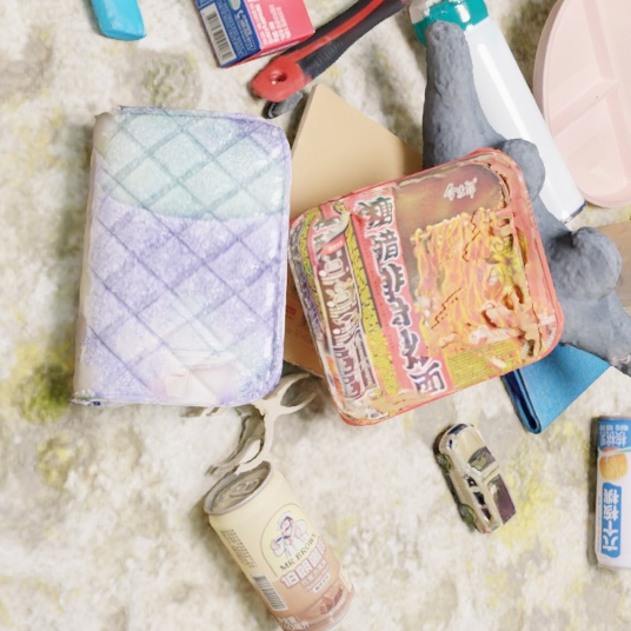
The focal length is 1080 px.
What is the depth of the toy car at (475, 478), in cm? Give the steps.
Opposite edges: (450, 425), (496, 529)
True size ≈ 9.2 cm
Size in pixels = sqrt((496 - 450)^2 + (529 - 425)^2) = 114 px
Distance = focal length * true size / size in pixels = 1080 * 9.2 / 114 = 87.2 cm
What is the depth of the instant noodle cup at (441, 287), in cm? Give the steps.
Opposite edges: (308, 327), (543, 248)
True size ≈ 18.2 cm
Size in pixels = sqrt((543 - 308)^2 + (327 - 248)^2) = 248 px
Distance = focal length * true size / size in pixels = 1080 * 18.2 / 248 = 79.3 cm
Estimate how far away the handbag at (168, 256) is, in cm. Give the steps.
Opposite edges: (181, 110), (181, 406)
True size ≈ 19.4 cm
Size in pixels = 406 - 110 = 296 px
Distance = focal length * true size / size in pixels = 1080 * 19.4 / 296 = 70.8 cm
